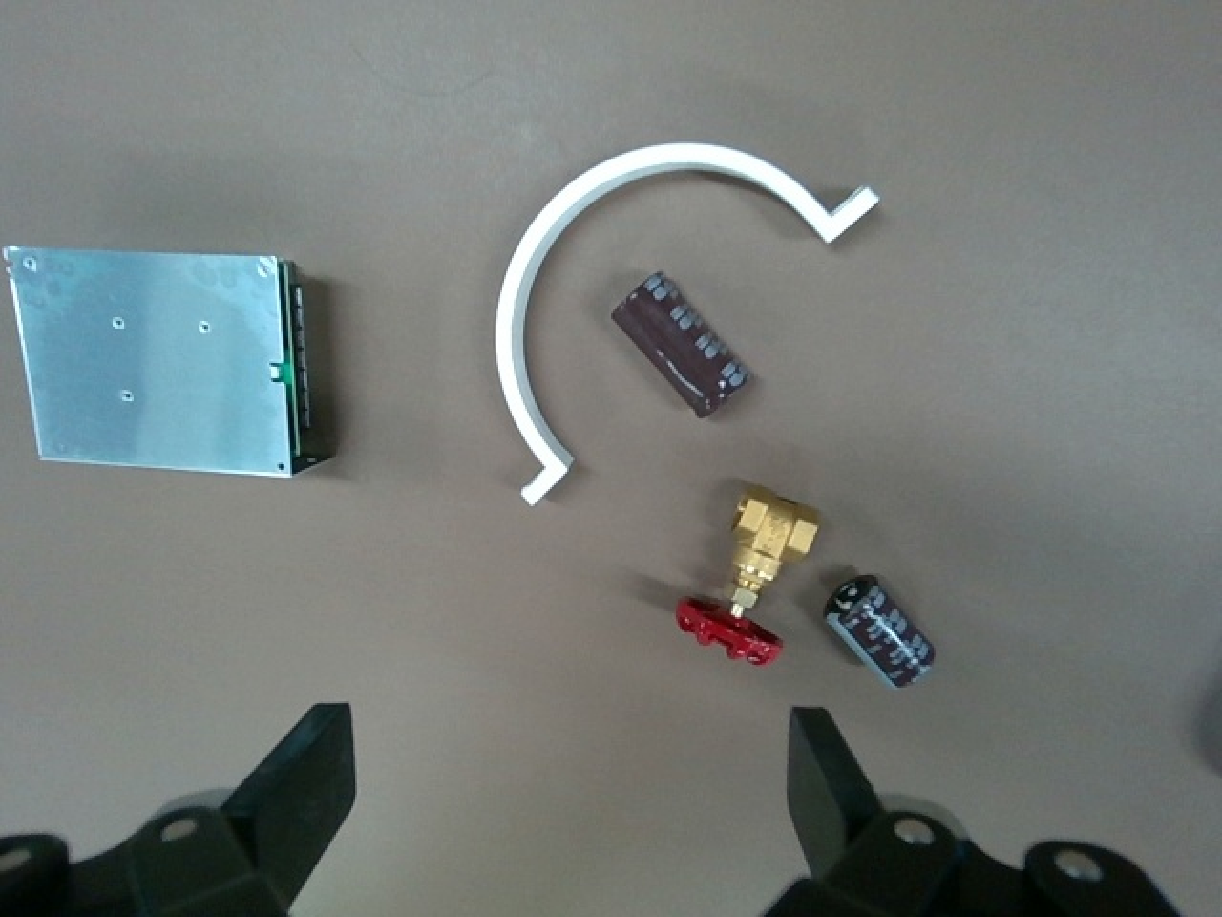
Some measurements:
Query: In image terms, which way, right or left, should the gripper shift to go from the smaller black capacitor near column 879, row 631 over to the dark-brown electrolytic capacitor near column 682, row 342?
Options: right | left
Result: left
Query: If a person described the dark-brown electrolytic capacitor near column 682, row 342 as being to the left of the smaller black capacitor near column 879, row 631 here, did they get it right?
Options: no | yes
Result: yes
